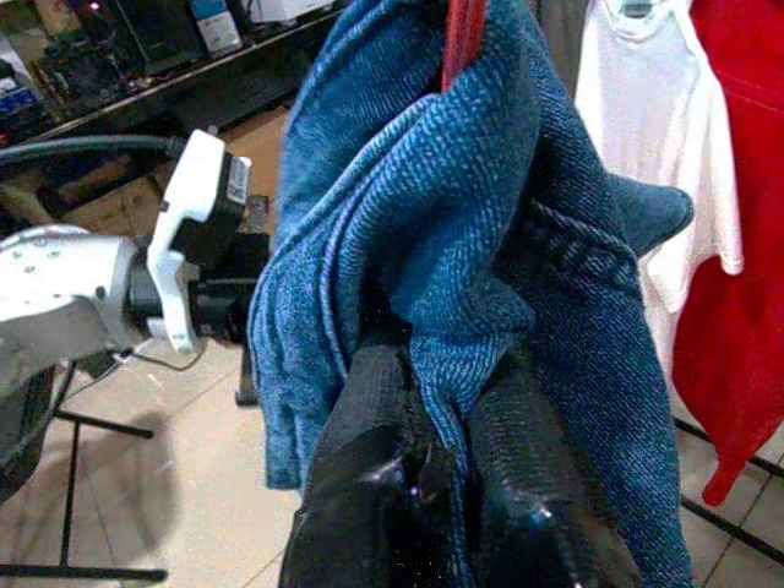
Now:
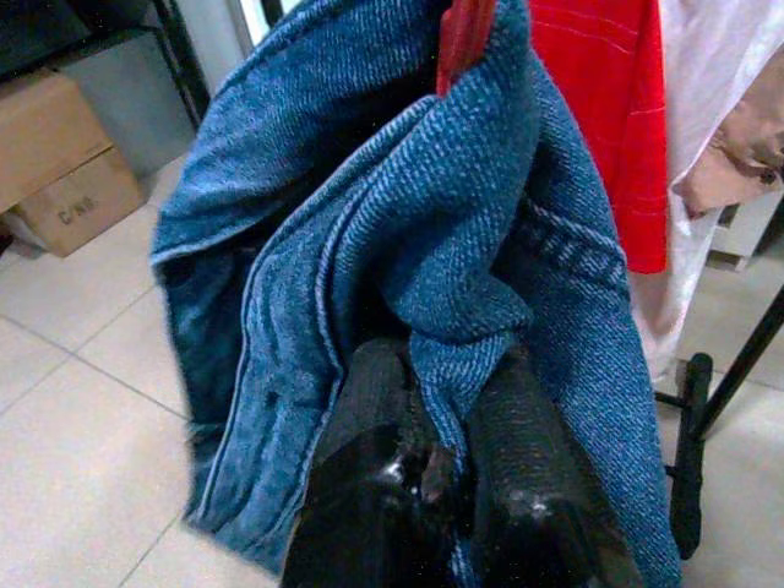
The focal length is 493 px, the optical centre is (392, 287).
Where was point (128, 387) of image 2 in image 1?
hidden
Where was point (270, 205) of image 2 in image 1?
hidden
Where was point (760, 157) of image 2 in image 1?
out of view
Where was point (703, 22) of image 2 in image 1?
out of view
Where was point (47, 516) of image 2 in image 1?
[237, 477]
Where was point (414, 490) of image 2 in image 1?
on the gripper
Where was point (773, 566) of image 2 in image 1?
out of view
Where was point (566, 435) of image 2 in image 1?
on the gripper
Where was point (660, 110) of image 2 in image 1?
out of view
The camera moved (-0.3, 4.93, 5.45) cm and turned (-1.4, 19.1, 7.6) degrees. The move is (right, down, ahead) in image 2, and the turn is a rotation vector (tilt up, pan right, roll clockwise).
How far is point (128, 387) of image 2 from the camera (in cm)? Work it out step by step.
Match in image 1: hidden, so can't triangulate
Depth by eye ≈ 107.0 cm
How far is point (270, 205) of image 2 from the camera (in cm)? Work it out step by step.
Match in image 1: hidden, so can't triangulate
Depth by eye ≈ 11.6 cm
